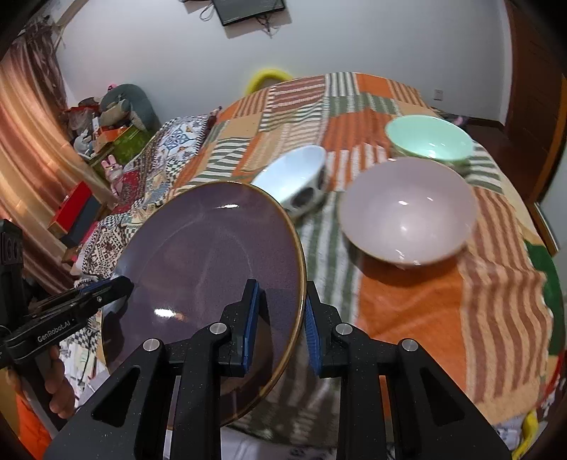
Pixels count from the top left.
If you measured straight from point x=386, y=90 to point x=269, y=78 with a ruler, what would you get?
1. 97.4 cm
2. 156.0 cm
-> 1. 97.4 cm
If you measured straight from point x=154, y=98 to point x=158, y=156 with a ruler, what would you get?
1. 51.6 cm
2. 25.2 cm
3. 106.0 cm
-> 3. 106.0 cm
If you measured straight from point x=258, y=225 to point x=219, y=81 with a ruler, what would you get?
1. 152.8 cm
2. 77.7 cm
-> 1. 152.8 cm
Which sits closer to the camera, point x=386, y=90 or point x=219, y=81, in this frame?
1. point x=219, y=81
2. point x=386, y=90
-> 2. point x=386, y=90
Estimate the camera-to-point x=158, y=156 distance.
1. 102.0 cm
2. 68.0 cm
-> 2. 68.0 cm
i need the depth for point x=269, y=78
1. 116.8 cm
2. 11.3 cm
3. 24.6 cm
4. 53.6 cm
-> 1. 116.8 cm
